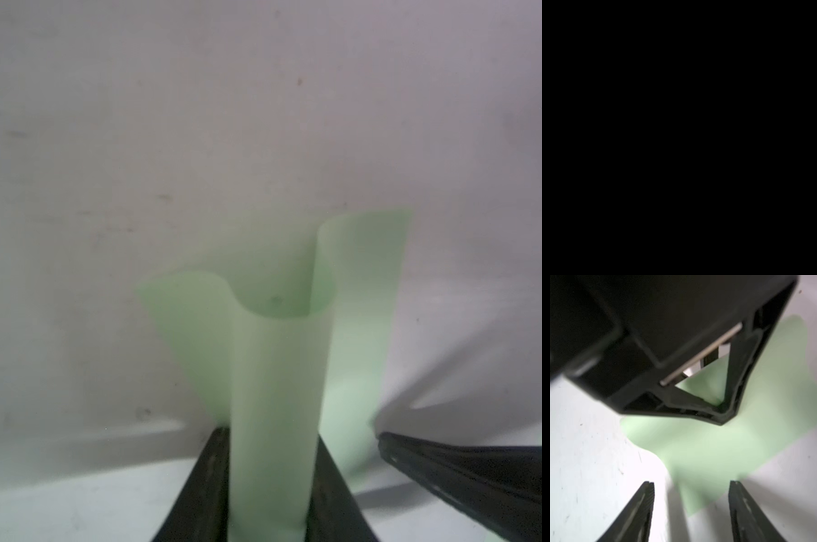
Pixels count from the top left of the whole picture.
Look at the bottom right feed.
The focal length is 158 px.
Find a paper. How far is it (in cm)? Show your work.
Position in the image: (729, 440)
Edges: (663, 462), (810, 372)
Size in pixels = √((810 − 663)² + (462 − 372)²) = 172 px
Actual size ≈ 12.1 cm
Distance from the camera = focal length × actual size ÷ size in pixels = 158 × 12.1 ÷ 172 = 11.1 cm
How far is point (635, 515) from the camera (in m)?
0.073
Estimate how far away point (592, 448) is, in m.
0.139
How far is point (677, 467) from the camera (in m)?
0.113
